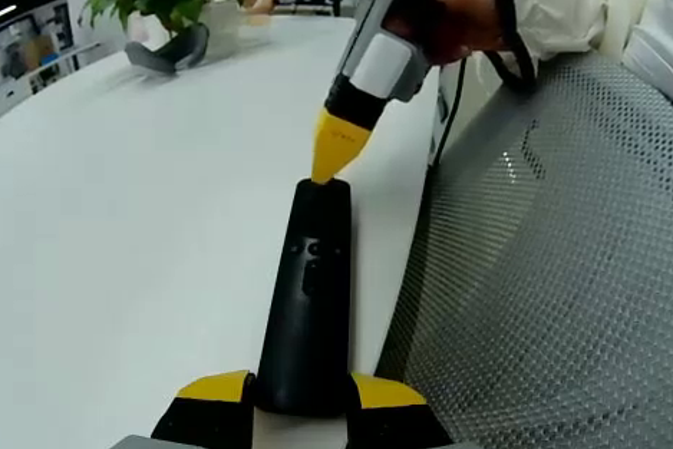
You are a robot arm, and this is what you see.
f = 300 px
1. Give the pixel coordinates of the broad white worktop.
x=73, y=284
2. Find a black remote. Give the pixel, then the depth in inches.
x=310, y=299, 5 in
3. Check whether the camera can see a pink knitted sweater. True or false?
false
